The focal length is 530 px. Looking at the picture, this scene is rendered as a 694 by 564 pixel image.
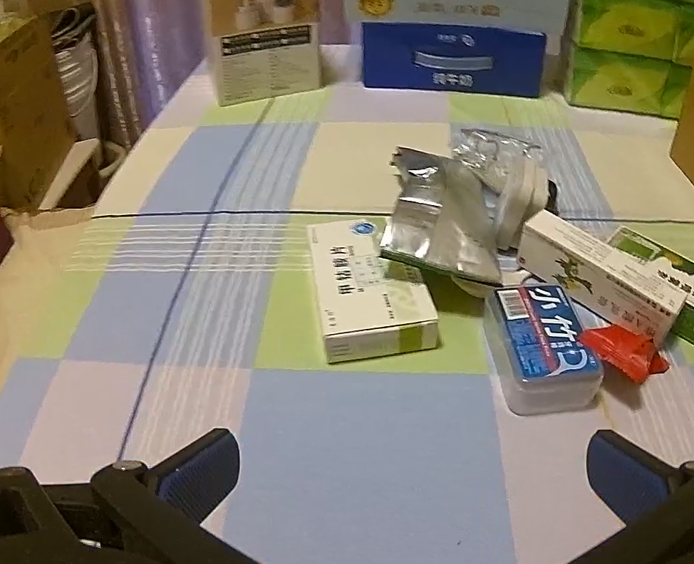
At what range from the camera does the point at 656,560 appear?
5.7 centimetres

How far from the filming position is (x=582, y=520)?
0.775 feet

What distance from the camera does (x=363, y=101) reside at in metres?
0.613

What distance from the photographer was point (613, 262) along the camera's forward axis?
0.327 m

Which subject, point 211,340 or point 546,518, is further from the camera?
point 211,340

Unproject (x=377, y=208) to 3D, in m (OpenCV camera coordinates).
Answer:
(0.026, -0.063, 0.451)

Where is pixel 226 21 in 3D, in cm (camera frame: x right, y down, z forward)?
(-14.4, -29.7, 54.8)

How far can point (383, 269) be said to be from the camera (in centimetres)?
35.6

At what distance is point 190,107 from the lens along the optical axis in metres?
0.624

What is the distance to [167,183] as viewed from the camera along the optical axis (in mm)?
498

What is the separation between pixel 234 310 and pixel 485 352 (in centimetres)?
17.4

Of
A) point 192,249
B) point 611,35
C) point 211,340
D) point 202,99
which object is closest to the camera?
point 211,340

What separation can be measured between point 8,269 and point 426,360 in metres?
0.869

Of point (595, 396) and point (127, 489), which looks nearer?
point (127, 489)

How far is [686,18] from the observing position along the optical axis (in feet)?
1.616

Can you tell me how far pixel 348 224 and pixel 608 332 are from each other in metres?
0.203

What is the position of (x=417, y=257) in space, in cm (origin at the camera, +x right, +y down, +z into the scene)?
(4.5, -1.6, 33.9)

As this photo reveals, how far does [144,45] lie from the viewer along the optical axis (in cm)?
147.9

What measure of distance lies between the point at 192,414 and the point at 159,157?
33.5 cm

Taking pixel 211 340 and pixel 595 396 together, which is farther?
pixel 211 340

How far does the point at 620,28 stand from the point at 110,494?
0.669m

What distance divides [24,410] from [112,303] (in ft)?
0.358

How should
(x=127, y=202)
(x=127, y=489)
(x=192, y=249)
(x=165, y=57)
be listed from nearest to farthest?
1. (x=127, y=489)
2. (x=192, y=249)
3. (x=127, y=202)
4. (x=165, y=57)
